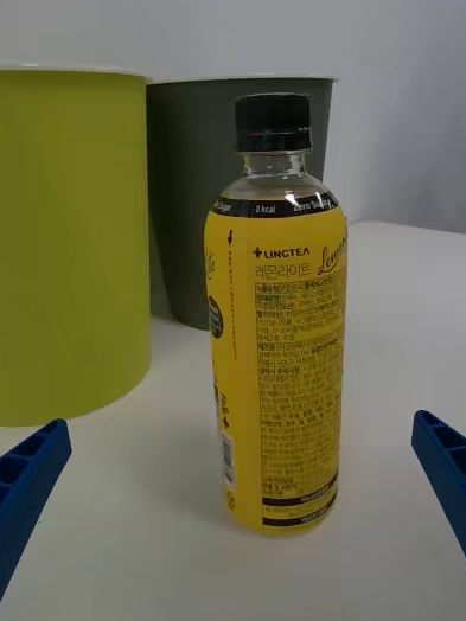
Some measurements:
Tell which is farther away: the point at (186, 276) or the point at (321, 217). Answer in a sentence. Answer: Comparing the point at (186, 276) with the point at (321, 217), the object at greater depth is the point at (186, 276).
How far apart, point to point, are the point at (114, 77) and the point at (365, 318)? No need to be exact. Answer in a sentence. Answer: The point at (114, 77) and the point at (365, 318) sit about 32 centimetres from each other.
Next: depth of the point at (286, 30) minus depth of the point at (365, 318). No need to be exact. Answer in a sentence. Answer: Measured from the camera, the point at (286, 30) sits behind the point at (365, 318) by 13 centimetres.
What's the range from the camera to the point at (114, 77)? No need to be exact. Answer in a sentence. Answer: The distance between the lens and the point at (114, 77) is 28 centimetres.
